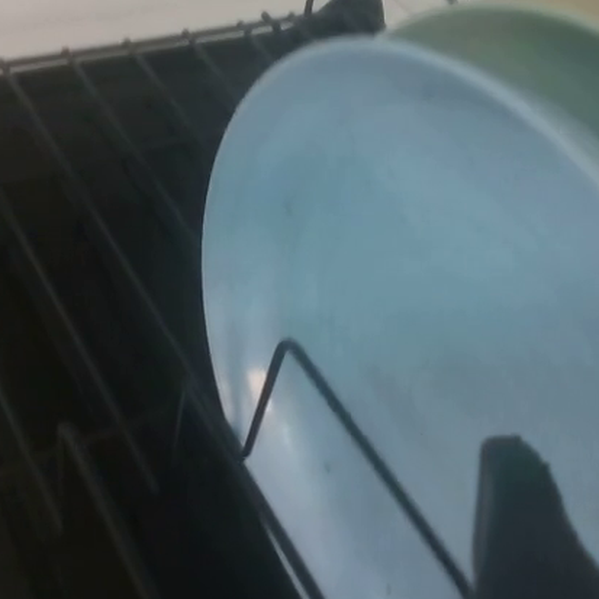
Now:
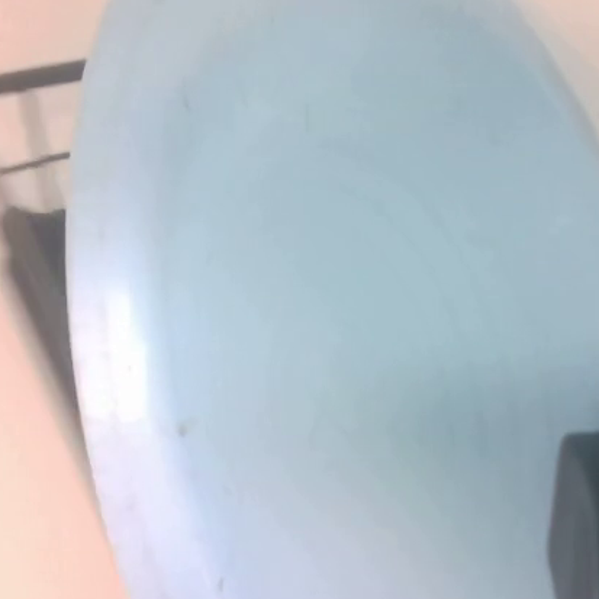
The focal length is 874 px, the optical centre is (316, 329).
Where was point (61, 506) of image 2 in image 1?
out of view
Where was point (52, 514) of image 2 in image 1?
out of view
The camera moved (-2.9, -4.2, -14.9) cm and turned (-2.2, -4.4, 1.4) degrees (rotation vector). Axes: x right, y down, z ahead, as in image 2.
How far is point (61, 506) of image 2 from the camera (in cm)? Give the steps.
Match in image 1: out of view, so can't triangulate
Depth by eye ≈ 45.4 cm
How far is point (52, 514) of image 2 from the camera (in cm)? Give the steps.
Match in image 1: out of view, so can't triangulate
Depth by eye ≈ 45.1 cm
